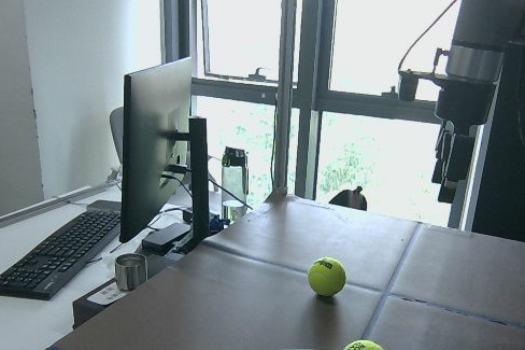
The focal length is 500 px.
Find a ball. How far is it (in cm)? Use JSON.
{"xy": [326, 276], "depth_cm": 85.7}
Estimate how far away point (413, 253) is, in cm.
107.6
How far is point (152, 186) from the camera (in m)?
1.065
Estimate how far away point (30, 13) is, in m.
2.003
